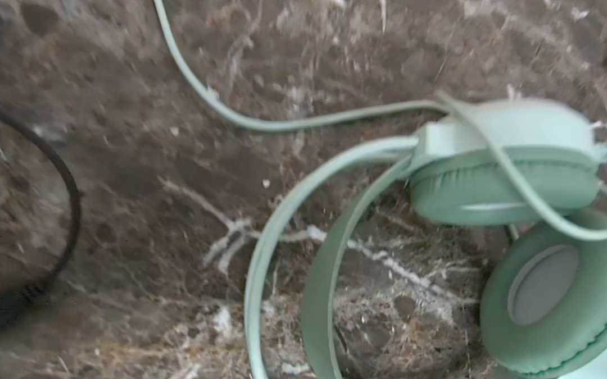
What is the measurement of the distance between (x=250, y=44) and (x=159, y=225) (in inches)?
4.66

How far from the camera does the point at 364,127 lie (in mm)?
261

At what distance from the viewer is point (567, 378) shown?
0.565 feet

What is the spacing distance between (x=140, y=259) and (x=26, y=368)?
6.2 cm

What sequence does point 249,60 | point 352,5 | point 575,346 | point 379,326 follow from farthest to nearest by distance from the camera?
1. point 352,5
2. point 249,60
3. point 379,326
4. point 575,346

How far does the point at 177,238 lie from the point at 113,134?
59 mm

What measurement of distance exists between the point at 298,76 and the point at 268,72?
0.02 metres

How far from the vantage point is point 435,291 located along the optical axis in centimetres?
24.2

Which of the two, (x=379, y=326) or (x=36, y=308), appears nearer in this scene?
(x=36, y=308)

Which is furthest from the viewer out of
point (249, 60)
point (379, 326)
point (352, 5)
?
point (352, 5)

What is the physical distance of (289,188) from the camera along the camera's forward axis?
9.10 inches

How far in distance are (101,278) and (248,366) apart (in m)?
0.08

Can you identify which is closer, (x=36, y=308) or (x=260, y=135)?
(x=36, y=308)

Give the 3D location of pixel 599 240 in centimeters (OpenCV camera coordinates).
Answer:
(15.6, 2.5, 18.2)

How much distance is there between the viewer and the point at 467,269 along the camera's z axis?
10.05 inches

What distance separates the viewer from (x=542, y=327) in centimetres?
18.6

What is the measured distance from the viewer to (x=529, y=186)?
0.557 feet

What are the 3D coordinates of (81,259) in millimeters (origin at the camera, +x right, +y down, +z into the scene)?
(-104, 32, 188)

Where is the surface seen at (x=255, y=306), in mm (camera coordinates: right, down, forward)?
(-24, 56, 190)

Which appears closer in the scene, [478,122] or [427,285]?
[478,122]

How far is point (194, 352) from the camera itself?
0.622 feet

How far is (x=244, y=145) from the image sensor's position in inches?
9.07

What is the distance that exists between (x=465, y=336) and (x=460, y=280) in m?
0.04
